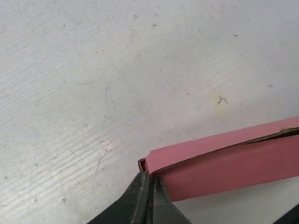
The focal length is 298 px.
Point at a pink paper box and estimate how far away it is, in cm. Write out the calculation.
Position in the image: (267, 156)
Opposite edges: (259, 125), (271, 181)
Span in pixels = sqrt((271 - 259)^2 + (181 - 125)^2) = 57 px
Real span: about 3.0 cm
Depth = focal length * real span / span in pixels = 298 * 3.0 / 57 = 15.7 cm
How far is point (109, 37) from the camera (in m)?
0.24
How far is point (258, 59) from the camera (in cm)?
25.1
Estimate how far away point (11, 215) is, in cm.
21.3
